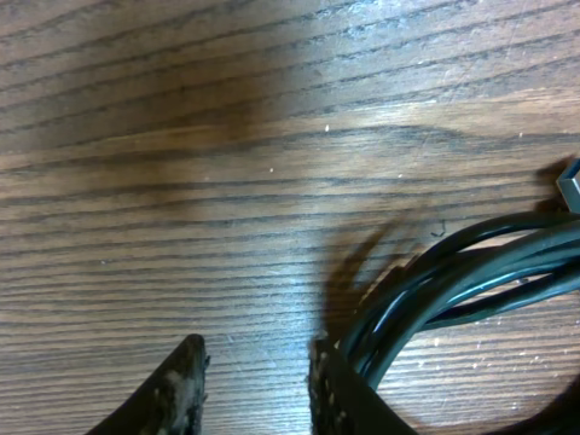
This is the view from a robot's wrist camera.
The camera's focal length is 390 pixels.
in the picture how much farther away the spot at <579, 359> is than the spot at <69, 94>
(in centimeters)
4.8 cm.
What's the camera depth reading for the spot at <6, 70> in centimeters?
9.9 cm.
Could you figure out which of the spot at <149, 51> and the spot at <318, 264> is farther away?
The spot at <318, 264>.
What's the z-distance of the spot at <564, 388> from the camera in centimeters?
15.6 cm.
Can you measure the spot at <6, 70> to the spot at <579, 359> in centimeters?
21.0 cm.
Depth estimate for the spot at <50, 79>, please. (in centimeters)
10.1 cm.
